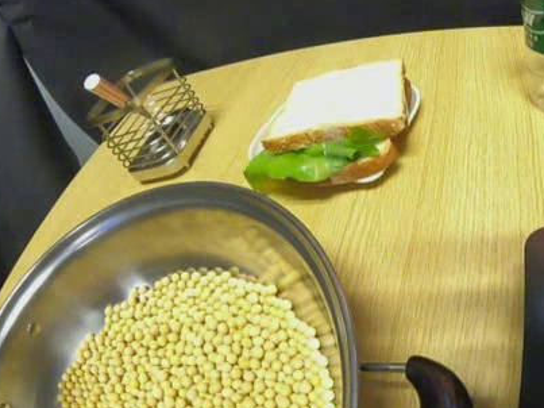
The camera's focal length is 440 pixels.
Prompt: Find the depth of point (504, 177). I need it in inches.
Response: Around 9.0 in.

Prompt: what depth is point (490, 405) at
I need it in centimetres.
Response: Around 14.5 cm.

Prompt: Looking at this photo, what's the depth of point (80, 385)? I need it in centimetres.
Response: Around 23.3 cm.

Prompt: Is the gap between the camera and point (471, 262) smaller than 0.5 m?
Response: Yep.

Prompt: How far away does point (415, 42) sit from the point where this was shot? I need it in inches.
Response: Around 15.6 in.

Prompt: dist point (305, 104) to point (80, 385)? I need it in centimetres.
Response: Around 25.1 cm.

